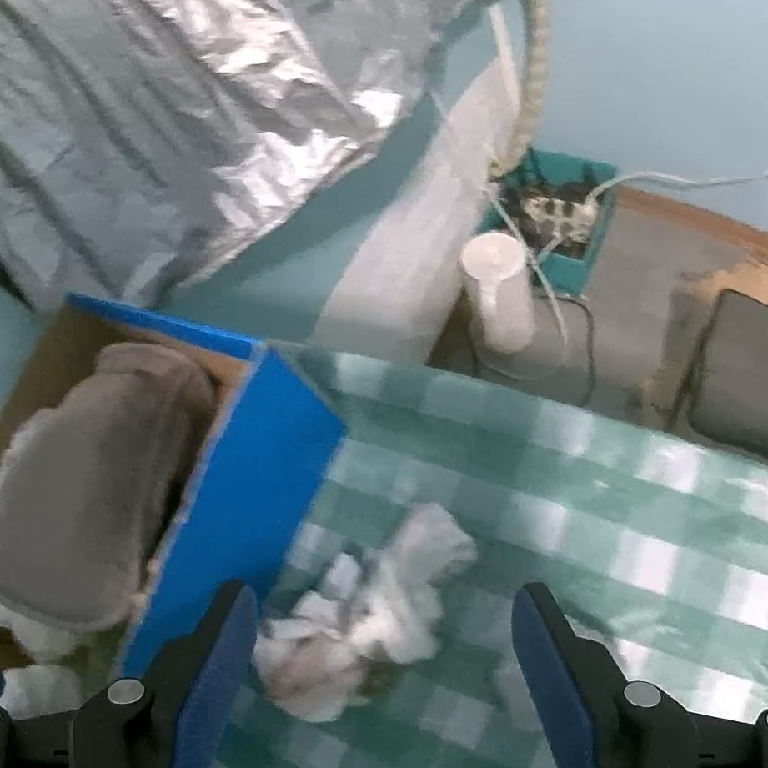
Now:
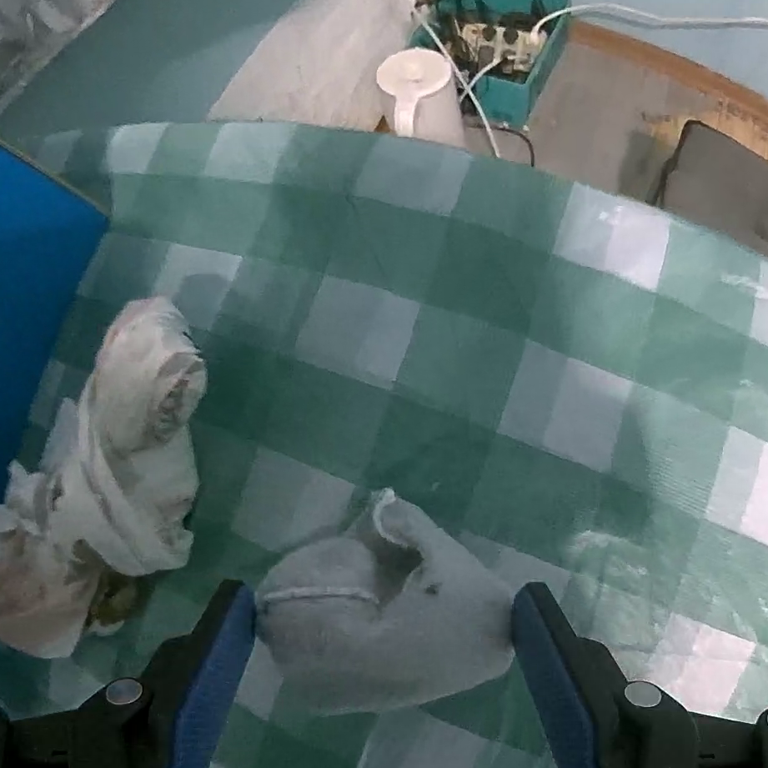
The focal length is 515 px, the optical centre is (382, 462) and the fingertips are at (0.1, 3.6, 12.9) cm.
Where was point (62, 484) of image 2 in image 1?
[371, 608]
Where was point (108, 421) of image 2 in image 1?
[405, 571]
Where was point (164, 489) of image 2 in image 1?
[429, 611]
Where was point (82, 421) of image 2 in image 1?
[384, 569]
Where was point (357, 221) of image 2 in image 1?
[531, 458]
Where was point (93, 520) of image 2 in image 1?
[391, 630]
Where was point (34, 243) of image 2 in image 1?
[311, 445]
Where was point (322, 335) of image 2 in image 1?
[513, 525]
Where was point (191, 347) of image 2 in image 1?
[467, 535]
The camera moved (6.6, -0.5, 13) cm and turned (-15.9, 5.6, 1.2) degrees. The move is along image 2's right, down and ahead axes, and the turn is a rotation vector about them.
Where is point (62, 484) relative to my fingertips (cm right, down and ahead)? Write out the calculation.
Match in image 1: (371, 608)
Lens distortion: too large to triangulate
Depth by eye ≈ 13.4 cm
Right of the camera ≈ -9.7 cm
Down from the camera ≈ 0.7 cm
From the fingertips = (right, down, depth) − fingertips = (-9.7, 0.7, 13.4) − (0.1, 3.6, 12.9) = (-9.8, -2.9, 0.5) cm
Between the fingers? no
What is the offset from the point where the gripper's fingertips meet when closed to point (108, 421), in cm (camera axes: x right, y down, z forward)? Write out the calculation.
Match in image 1: (405, 571)
Lens distortion: too large to triangulate
Depth by eye ≈ 13.2 cm
Right of the camera ≈ -7.8 cm
Down from the camera ≈ -1.2 cm
From the fingertips = (right, down, depth) − fingertips = (-7.8, -1.2, 13.2) − (0.1, 3.6, 12.9) = (-7.9, -4.8, 0.3) cm
Between the fingers? no
